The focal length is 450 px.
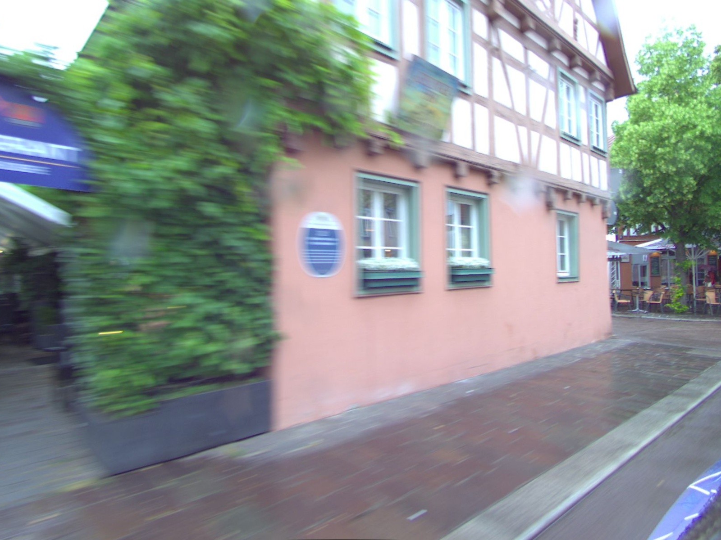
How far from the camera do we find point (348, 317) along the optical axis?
4.74 metres

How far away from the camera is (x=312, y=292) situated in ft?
14.4

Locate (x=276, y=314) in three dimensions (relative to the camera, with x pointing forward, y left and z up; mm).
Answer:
(4135, 779, -401)

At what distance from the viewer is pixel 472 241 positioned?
6.73 m

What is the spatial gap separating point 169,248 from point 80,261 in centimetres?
67

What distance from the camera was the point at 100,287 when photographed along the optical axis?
10.6 feet

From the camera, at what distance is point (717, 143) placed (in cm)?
1488

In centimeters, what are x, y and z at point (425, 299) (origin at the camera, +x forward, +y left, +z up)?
(558, -80, -35)

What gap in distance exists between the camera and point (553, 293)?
813 centimetres

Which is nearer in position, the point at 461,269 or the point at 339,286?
the point at 339,286

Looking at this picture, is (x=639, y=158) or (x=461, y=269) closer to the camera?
(x=461, y=269)

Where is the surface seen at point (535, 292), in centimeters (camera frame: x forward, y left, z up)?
(762, -292, -36)

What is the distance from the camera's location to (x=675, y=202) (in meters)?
16.5

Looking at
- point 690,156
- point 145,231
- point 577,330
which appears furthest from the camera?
point 690,156

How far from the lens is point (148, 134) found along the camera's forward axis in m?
3.36

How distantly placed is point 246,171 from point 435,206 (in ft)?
8.84

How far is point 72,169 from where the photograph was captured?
10.1ft

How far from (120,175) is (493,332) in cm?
531

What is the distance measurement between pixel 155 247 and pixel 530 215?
6.06 metres

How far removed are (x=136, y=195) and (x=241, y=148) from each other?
1075 mm

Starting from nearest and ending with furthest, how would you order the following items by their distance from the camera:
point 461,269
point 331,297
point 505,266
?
point 331,297, point 461,269, point 505,266

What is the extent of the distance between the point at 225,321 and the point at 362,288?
1.57 meters

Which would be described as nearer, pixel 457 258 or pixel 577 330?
pixel 457 258
